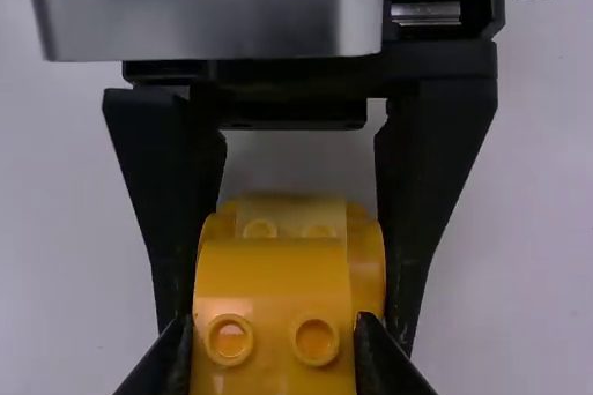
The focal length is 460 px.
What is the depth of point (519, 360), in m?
0.14
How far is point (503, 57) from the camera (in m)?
0.21
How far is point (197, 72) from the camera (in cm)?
10.5
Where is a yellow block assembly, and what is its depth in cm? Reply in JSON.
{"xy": [290, 266], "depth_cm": 9.3}
